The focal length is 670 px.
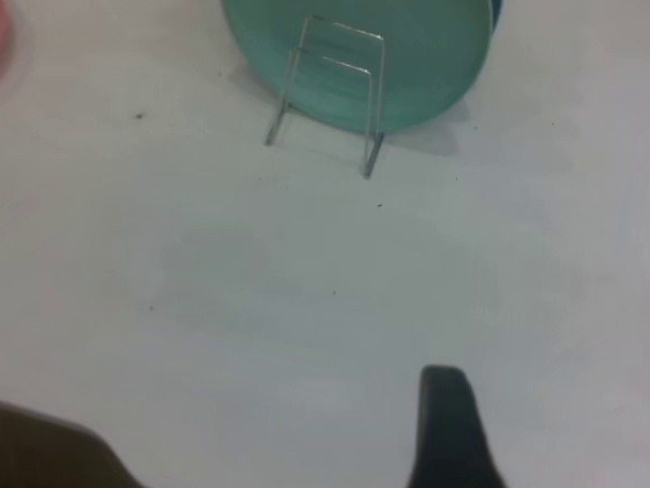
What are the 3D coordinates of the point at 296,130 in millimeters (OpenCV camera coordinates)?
(-23, -93, 551)

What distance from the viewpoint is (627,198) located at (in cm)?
54.5

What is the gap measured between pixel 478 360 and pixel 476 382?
0.052 ft

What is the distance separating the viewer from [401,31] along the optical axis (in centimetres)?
50.1

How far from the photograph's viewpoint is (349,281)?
482mm

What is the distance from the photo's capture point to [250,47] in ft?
1.76

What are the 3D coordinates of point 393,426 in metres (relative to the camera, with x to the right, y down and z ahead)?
(0.044, 0.117, 0.430)

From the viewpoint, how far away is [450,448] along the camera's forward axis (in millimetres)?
95

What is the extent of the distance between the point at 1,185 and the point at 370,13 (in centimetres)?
30.1

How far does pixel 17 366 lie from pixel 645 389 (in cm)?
41.5

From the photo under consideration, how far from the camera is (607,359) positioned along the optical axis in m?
0.47

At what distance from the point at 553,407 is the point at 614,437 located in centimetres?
4.1

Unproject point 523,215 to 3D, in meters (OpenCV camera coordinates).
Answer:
(0.155, -0.022, 0.527)

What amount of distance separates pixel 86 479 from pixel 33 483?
0.03 meters

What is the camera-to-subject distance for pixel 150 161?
52.1cm

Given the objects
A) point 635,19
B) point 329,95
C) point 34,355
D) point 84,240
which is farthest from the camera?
point 635,19

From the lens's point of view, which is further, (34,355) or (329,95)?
(329,95)

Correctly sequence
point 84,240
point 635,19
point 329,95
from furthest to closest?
point 635,19 > point 329,95 > point 84,240

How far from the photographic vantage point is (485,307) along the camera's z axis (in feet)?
1.58

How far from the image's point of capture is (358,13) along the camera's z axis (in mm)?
506

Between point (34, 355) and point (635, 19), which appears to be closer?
point (34, 355)

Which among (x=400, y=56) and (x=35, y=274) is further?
(x=400, y=56)

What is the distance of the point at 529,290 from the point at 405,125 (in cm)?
15.9
